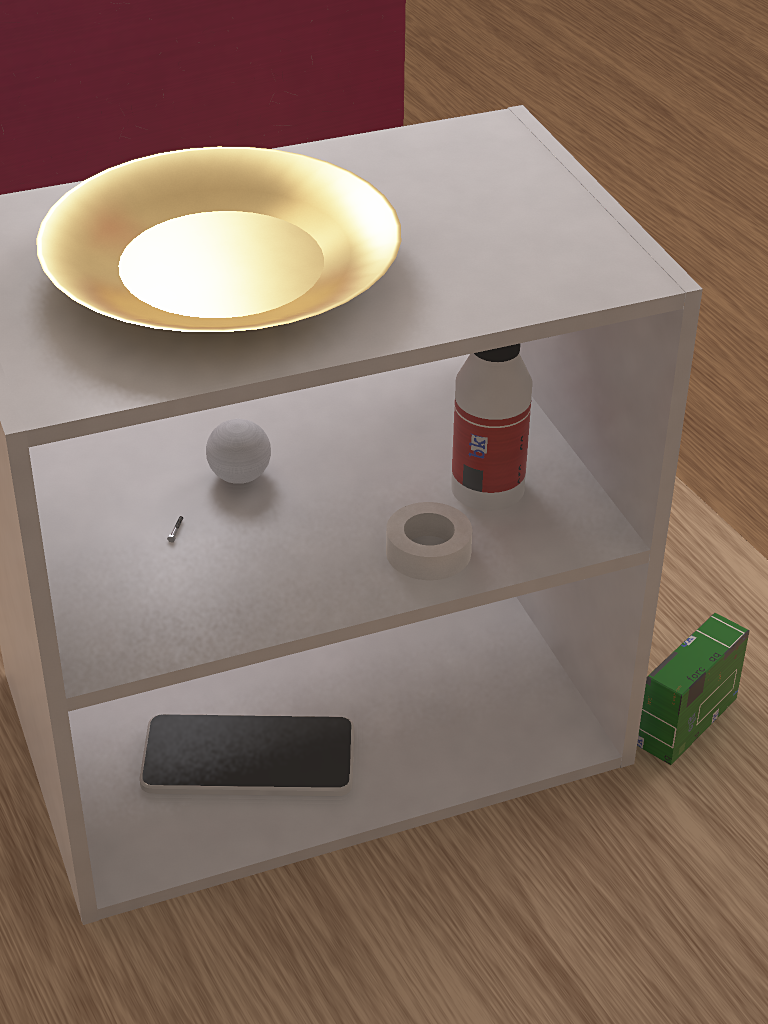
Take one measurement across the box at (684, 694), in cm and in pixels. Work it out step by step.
Actual span: about 11.3 cm
Edges: (637, 743), (748, 630)
Span in the image = sqrt((748 - 637)^2 + (743 - 630)^2) = 158 px
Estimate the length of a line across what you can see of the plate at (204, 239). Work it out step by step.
Actual span: about 20.4 cm
Edges: (37, 239), (400, 239)
Span in the image = 400 - 37 = 363 px
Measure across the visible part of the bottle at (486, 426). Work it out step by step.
Actual span: about 4.7 cm
Edges: (454, 425), (528, 428)
Span in the image = sqrt((528 - 454)^2 + (428 - 425)^2) = 74 px
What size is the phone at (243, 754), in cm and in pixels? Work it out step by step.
Actual span: about 14.5 cm
Edges: (143, 753), (352, 756)
Span in the image = sqrt((352 - 143)^2 + (756 - 753)^2) = 209 px
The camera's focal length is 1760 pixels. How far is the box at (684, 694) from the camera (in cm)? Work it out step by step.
Depth = focal length * actual span / span in the image = 1760 * 11.3 / 158 = 125.9 cm
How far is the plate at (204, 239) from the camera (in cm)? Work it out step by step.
Depth = focal length * actual span / span in the image = 1760 * 20.4 / 363 = 98.9 cm
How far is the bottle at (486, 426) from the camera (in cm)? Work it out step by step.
Depth = focal length * actual span / span in the image = 1760 * 4.7 / 74 = 111.8 cm
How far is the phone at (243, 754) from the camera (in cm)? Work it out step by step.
Depth = focal length * actual span / span in the image = 1760 * 14.5 / 209 = 122.1 cm
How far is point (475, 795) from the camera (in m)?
1.208
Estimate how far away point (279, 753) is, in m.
1.225
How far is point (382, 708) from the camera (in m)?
1.271
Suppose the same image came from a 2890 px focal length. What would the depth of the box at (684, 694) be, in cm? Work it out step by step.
Depth = focal length * actual span / span in the image = 2890 * 11.3 / 158 = 206.7 cm
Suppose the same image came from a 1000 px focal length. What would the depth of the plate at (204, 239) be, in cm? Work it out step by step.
Depth = focal length * actual span / span in the image = 1000 * 20.4 / 363 = 56.2 cm
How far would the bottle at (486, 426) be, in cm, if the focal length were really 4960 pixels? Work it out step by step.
Depth = focal length * actual span / span in the image = 4960 * 4.7 / 74 = 315.0 cm
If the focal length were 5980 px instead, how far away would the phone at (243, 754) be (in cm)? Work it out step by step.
Depth = focal length * actual span / span in the image = 5980 * 14.5 / 209 = 414.9 cm
